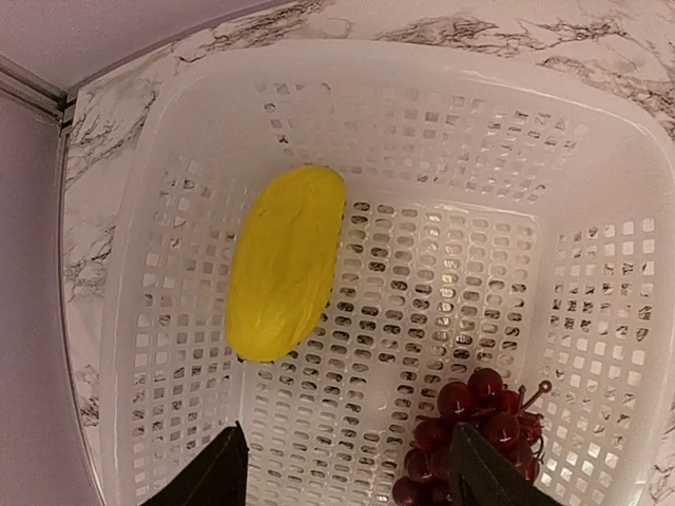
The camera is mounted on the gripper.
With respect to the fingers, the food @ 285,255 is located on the left.
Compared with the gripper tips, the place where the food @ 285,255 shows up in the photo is higher.
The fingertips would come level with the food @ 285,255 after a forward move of 10.8 cm.
